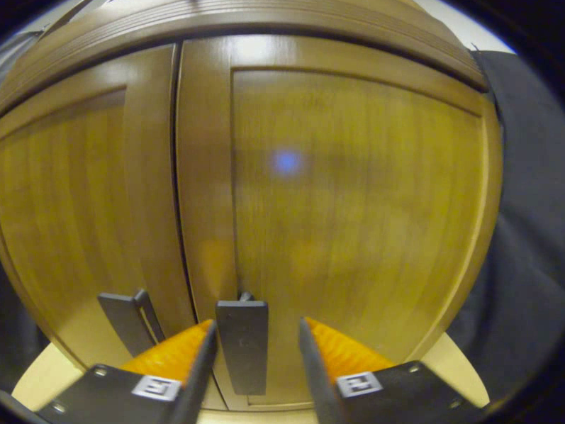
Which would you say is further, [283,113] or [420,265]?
[420,265]

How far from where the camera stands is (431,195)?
0.423 feet

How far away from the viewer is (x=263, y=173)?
0.380 feet

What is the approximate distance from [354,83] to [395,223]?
98 mm

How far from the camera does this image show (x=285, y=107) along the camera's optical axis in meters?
0.10

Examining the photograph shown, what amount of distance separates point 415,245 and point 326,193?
0.269 ft

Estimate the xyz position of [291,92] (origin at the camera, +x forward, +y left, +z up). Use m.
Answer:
(0.102, -0.007, 0.070)

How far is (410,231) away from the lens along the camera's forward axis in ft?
0.45

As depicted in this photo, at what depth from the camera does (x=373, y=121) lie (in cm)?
11.1

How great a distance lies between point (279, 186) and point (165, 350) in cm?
11.7

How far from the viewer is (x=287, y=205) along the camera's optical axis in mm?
123

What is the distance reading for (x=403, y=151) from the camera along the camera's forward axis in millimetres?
118

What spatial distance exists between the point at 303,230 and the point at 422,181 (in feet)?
0.28

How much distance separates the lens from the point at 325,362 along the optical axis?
3.33 inches

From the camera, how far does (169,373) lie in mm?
66

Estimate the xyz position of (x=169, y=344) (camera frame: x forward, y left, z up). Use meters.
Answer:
(0.092, 0.060, -0.082)

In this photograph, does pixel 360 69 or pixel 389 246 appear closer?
pixel 360 69

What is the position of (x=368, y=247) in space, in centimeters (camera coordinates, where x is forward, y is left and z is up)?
(13.6, -5.6, -2.4)

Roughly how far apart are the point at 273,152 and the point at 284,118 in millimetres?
22

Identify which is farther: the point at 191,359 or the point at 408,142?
the point at 408,142

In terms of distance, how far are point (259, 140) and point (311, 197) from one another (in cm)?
4.4
